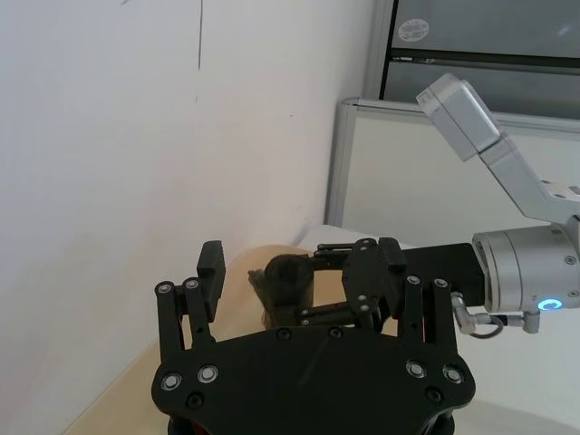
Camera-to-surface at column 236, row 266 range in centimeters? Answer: 46.6 cm.
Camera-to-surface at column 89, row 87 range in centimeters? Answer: 20.9 cm.
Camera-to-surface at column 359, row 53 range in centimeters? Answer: 79.8 cm.
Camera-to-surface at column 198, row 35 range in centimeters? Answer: 28.0 cm.
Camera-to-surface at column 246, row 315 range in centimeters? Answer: 47.9 cm.
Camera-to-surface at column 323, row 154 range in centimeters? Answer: 73.6 cm.
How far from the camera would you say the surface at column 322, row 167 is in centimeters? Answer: 75.9 cm.
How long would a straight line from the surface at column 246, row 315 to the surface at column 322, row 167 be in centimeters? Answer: 39.0 cm.
